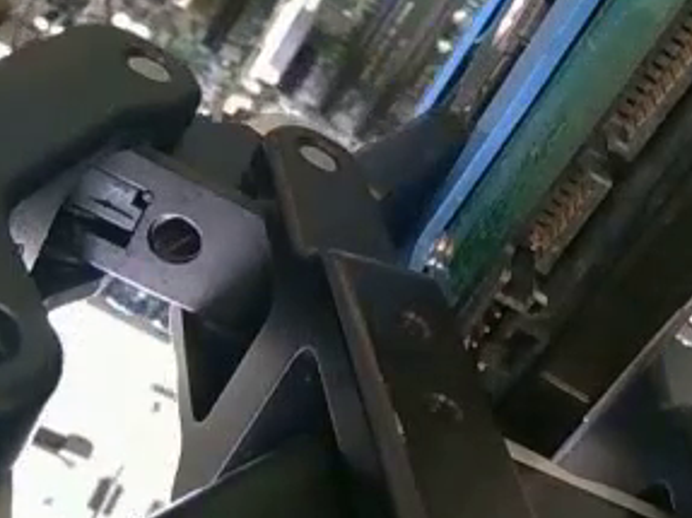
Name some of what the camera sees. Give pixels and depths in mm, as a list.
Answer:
- disk (666, 75): 95 mm

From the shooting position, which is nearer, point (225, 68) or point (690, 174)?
point (690, 174)

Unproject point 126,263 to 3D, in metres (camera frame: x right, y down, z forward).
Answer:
(-0.023, 0.000, 0.104)

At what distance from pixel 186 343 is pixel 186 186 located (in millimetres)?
17

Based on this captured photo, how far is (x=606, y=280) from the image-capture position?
0.102 m

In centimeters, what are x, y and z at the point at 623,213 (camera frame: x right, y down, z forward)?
(3.0, -0.5, 10.0)

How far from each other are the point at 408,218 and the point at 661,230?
0.040 metres

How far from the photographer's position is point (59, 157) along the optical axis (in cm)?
8.9

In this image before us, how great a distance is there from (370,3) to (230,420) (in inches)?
14.33

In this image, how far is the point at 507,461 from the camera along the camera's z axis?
76mm

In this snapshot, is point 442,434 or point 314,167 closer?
point 442,434

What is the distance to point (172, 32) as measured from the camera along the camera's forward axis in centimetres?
45.6

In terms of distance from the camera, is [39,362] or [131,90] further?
[131,90]

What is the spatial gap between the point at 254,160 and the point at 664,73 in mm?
47

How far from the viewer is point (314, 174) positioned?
4.21 inches

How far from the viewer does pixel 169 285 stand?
4.13 inches

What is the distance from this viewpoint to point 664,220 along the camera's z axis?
3.82 inches

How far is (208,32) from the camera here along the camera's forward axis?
44.9 cm
